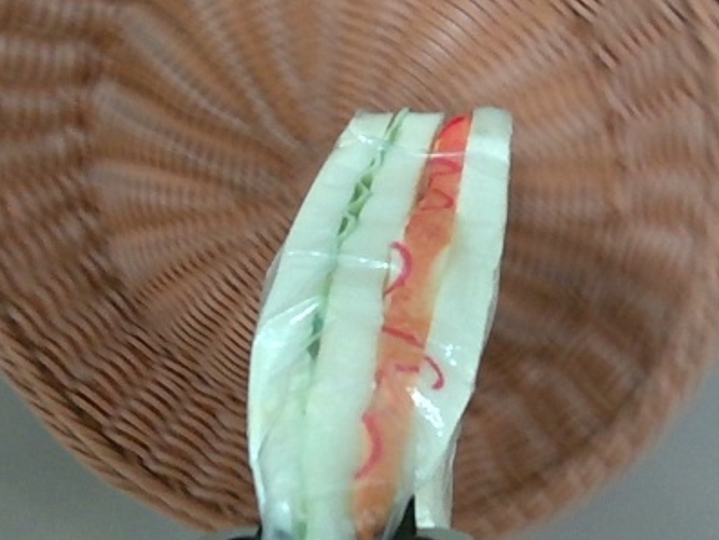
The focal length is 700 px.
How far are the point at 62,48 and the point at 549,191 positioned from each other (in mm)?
197

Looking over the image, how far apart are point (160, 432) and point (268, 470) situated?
0.172 m

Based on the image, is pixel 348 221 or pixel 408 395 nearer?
pixel 408 395

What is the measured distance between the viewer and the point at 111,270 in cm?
31.2

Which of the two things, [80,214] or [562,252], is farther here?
[80,214]

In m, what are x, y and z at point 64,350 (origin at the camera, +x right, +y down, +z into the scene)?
(-0.120, 0.033, 0.293)

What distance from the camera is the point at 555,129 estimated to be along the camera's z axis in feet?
0.856

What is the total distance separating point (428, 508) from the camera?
5.60 inches

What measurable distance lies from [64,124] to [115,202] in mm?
37

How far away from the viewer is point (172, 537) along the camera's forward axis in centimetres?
35.9

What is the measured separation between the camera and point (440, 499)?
147 mm

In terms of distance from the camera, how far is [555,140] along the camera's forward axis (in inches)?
10.32

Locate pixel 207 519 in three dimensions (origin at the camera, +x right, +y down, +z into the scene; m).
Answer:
(-0.060, 0.100, 0.284)

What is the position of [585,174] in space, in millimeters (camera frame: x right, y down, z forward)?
(86, -36, 263)

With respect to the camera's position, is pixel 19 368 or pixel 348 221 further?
pixel 19 368

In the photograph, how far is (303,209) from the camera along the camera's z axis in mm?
195

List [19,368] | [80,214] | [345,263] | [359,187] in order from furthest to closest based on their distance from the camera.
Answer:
[80,214]
[19,368]
[359,187]
[345,263]

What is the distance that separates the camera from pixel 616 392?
25.1 cm

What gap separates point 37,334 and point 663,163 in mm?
248

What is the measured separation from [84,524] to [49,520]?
0.019 metres

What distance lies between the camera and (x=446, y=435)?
0.149 meters

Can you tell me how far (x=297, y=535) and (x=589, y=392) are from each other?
161 millimetres

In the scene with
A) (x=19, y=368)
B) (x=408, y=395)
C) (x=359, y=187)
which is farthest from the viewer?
(x=19, y=368)
